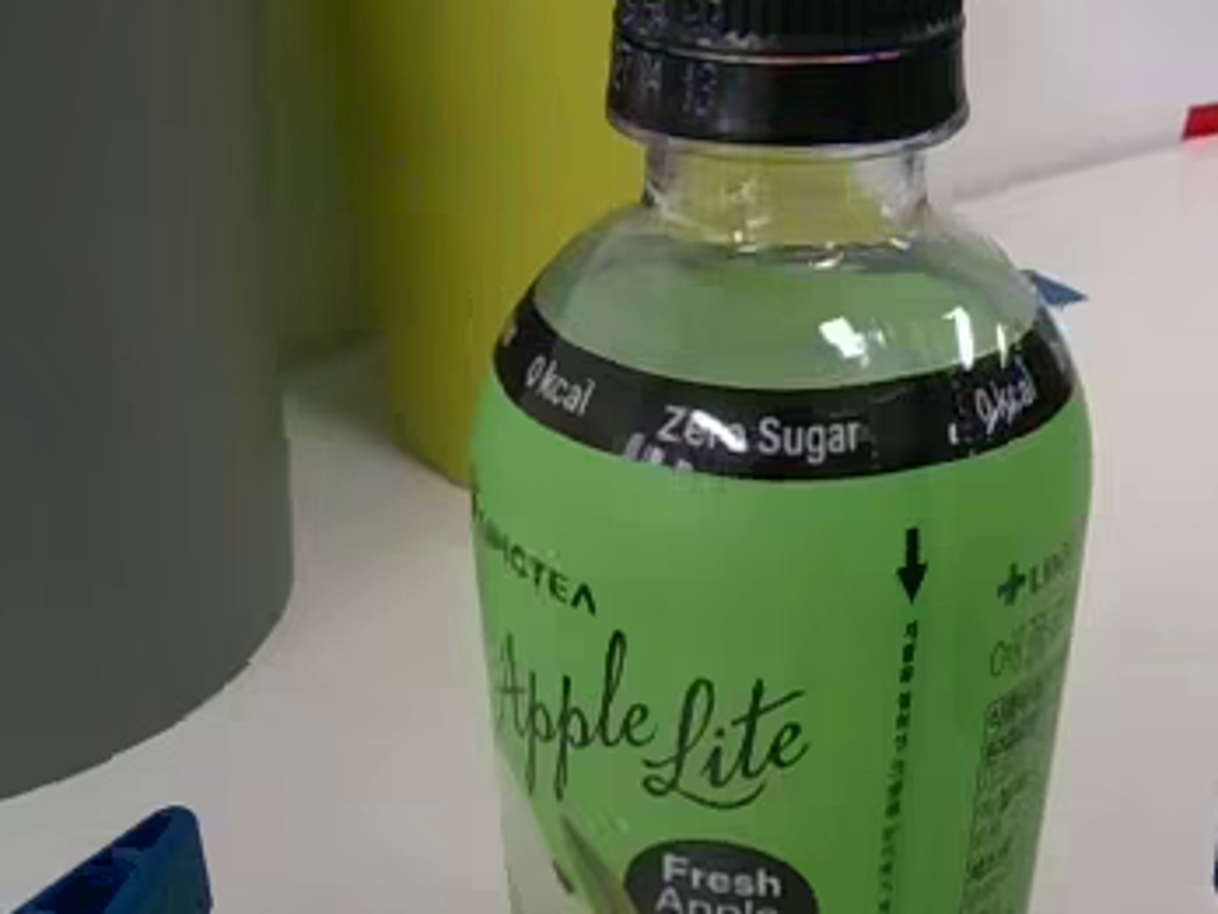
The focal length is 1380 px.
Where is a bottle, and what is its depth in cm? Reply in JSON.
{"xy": [782, 786], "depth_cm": 12.3}
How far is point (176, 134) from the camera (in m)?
0.281
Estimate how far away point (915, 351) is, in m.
0.117
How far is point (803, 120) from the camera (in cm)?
11.2
